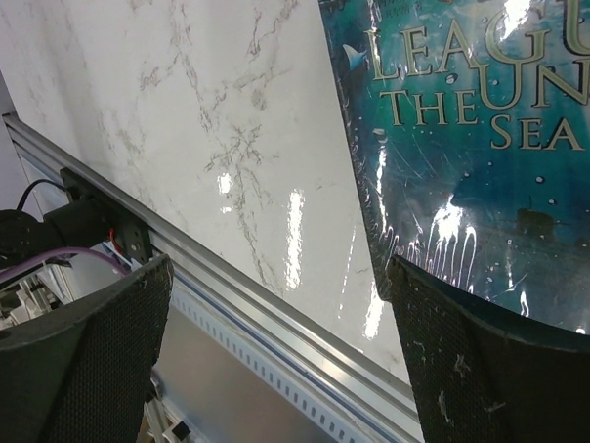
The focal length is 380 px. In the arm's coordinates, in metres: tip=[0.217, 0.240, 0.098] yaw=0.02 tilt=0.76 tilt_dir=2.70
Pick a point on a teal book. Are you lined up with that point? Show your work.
Teal book: pixel (466, 71)
Where the gripper would land if it went straight down: (357, 202)
Offset right in the picture ≈ 0.039 m
Offset up in the picture ≈ 0.069 m
Picture right, in the arm's axes = (cos(yaw), sin(yaw)) = (cos(0.02), sin(0.02)) = (1.000, 0.020)
Picture up, in the arm's axes = (-sin(yaw), cos(yaw)) = (-0.020, 1.000)
Move = offset right × picture right + offset up × picture up = 0.039 × (1.000, 0.020) + 0.069 × (-0.020, 1.000) = (0.038, 0.070) m
Target = tip + move = (0.217, 0.240) + (0.038, 0.070) = (0.255, 0.310) m
Length of the move = √(0.038² + 0.070²) = 0.080 m
Lined up (within 0.02 m)? 0.080 ≥ 0.02, so no
